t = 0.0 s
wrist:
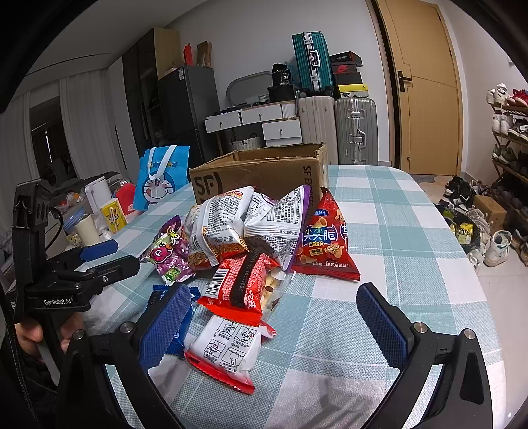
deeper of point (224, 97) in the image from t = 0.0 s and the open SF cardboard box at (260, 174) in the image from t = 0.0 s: point (224, 97) in the image from t = 0.0 s
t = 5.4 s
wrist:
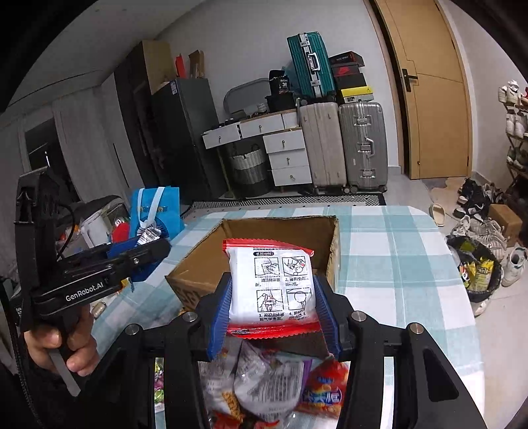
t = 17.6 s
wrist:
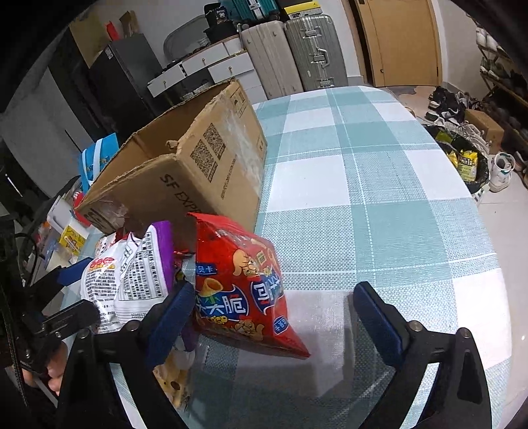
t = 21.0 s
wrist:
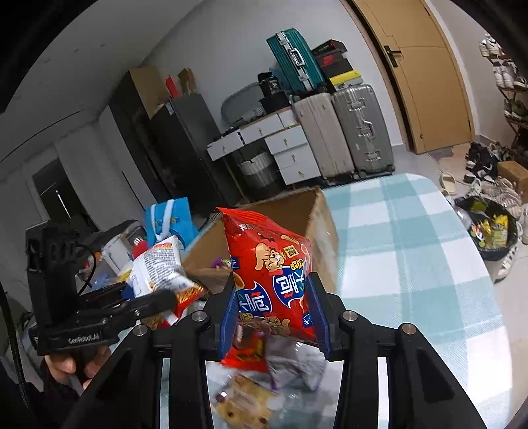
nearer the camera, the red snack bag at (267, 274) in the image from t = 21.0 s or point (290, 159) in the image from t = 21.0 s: red snack bag at (267, 274) in the image from t = 21.0 s
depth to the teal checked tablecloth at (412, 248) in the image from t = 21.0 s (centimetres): 25.4
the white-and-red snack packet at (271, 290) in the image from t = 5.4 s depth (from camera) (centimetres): 11.0
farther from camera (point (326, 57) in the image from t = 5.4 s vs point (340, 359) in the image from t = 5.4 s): point (326, 57) in the image from t = 5.4 s
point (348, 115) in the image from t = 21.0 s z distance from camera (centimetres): 142.4
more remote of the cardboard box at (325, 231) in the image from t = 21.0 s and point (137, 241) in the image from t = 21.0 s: point (137, 241) in the image from t = 21.0 s
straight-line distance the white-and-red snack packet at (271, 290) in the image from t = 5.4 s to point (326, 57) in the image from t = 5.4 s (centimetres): 194.3
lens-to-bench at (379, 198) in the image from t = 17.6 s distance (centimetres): 16.5
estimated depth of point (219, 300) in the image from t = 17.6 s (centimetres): 10.1
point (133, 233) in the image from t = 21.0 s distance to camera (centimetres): 161.7
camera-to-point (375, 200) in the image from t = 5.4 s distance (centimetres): 154.6
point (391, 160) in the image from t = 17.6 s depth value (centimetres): 18.9
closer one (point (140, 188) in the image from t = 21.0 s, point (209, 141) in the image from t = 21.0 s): point (209, 141) in the image from t = 21.0 s
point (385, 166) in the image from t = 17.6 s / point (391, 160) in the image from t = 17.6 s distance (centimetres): 1.5
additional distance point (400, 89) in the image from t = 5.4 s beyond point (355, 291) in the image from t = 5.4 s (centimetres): 106.5
